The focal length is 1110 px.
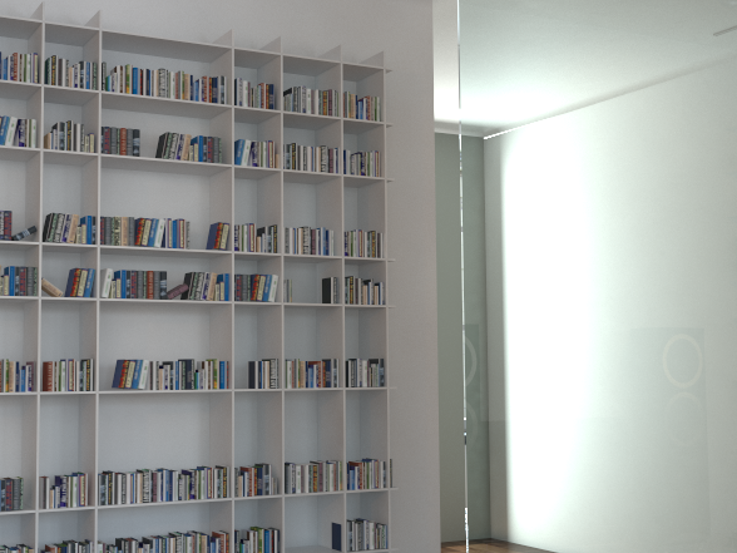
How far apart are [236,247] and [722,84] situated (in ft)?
8.87

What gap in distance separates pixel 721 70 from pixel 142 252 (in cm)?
277

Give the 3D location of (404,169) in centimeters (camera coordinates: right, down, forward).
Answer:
(15, -46, 481)

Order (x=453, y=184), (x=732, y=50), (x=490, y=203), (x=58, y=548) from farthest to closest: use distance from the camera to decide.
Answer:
1. (x=453, y=184)
2. (x=58, y=548)
3. (x=490, y=203)
4. (x=732, y=50)

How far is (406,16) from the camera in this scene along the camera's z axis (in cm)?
488

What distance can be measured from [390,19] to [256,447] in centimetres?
193

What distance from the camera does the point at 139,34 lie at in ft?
13.2

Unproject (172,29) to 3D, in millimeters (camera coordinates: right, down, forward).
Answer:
(-771, -970, 4326)

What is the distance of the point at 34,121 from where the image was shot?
3816 mm

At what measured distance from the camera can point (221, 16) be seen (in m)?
4.43

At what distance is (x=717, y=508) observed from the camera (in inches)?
64.7

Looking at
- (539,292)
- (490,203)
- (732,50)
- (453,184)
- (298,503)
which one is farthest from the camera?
(453,184)

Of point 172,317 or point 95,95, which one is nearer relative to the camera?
point 95,95

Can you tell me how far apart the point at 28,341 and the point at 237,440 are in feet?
3.04

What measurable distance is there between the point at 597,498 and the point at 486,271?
1.64ft

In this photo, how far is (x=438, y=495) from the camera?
477 centimetres

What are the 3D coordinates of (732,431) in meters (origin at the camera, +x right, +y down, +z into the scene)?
(0.52, 0.22, 1.62)

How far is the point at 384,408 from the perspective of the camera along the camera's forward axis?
4.44 metres

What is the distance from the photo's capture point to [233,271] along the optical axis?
4129 millimetres

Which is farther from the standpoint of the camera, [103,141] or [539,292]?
[103,141]

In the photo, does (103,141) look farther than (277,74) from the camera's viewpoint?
No

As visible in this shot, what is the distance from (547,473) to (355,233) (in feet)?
8.30

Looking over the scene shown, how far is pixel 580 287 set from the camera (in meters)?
1.92
